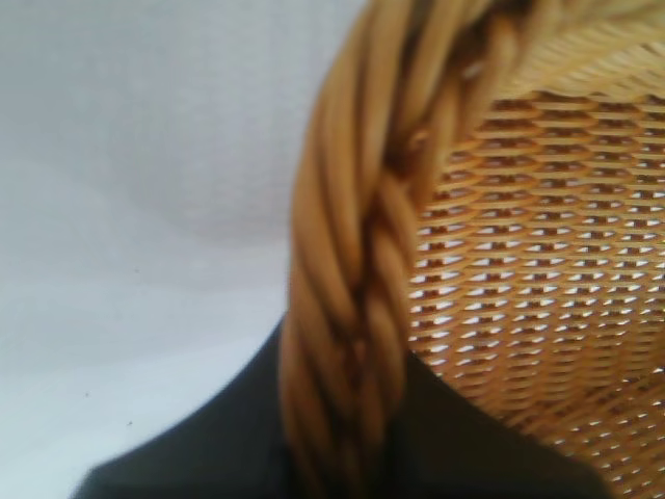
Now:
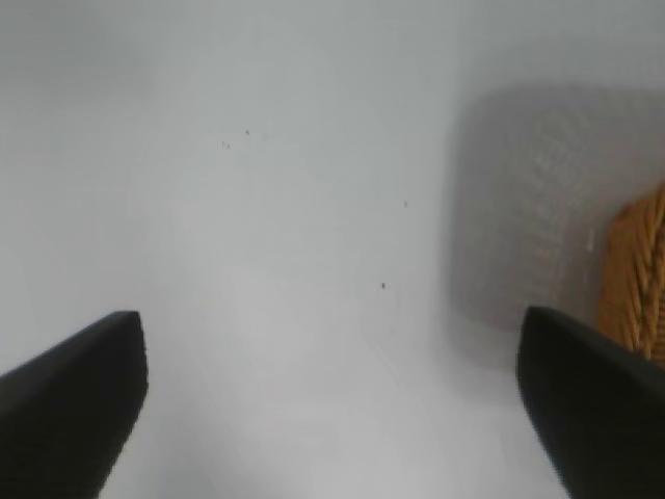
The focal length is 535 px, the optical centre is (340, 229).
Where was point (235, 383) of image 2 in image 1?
out of view
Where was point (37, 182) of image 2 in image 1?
out of view
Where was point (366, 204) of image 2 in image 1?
out of view
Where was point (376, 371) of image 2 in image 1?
out of view
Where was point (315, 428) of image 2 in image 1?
out of view
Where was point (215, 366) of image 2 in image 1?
out of view
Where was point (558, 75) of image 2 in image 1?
out of view
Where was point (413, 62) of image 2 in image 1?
out of view
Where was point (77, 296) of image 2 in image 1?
out of view
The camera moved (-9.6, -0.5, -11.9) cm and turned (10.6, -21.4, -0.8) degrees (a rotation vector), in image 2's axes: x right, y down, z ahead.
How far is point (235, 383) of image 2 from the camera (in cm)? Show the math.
In image 1: out of view, so can't triangulate
Depth by eye: about 33.9 cm
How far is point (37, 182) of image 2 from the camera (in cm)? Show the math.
In image 1: out of view, so can't triangulate
Depth by eye: about 31.6 cm
